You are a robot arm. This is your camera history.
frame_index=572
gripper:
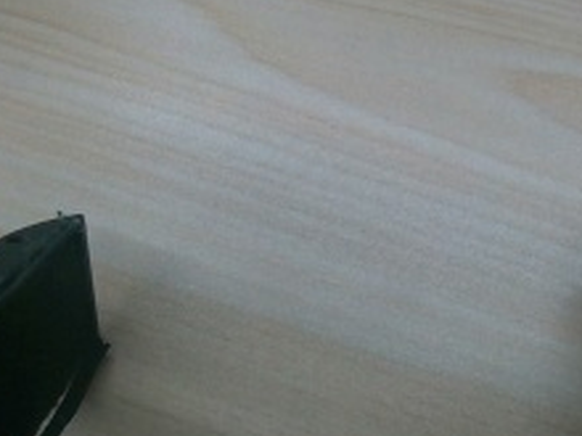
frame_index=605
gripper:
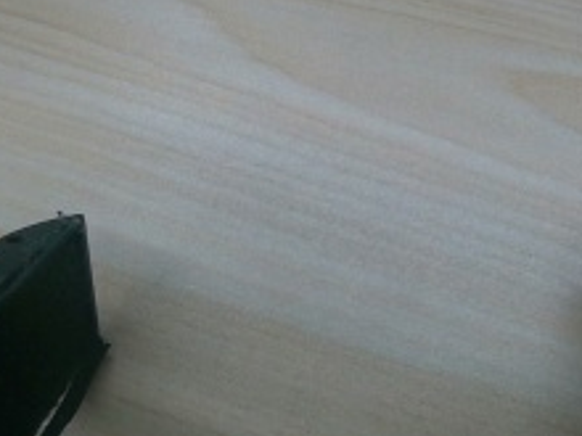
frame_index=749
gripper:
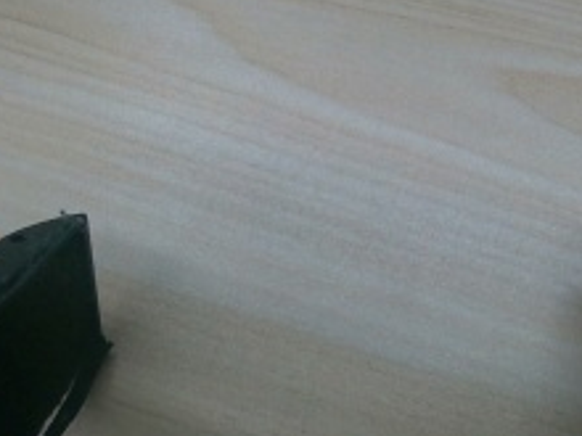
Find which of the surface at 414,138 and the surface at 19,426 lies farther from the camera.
the surface at 414,138
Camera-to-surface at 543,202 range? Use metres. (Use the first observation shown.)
0.108 m
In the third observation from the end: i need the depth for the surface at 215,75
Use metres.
0.124 m
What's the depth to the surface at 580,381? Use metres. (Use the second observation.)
0.093 m
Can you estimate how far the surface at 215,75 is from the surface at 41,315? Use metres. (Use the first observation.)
0.069 m
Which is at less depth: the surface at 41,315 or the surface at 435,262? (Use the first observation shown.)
the surface at 41,315
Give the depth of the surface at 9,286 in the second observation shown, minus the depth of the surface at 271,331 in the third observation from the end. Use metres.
-0.032 m
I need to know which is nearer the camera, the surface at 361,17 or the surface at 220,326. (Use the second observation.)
the surface at 220,326
